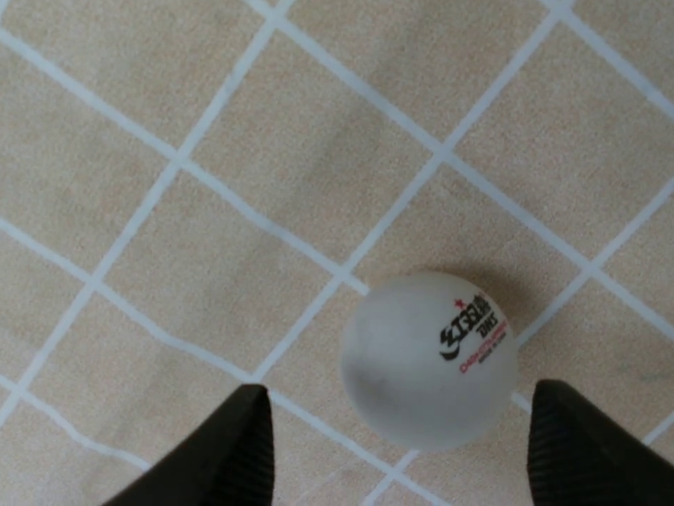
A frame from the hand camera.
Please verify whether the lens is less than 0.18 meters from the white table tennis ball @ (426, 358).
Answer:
Yes.
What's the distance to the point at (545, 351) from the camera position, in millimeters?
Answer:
About 172 millimeters.
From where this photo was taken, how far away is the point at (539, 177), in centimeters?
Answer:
About 16 centimeters.
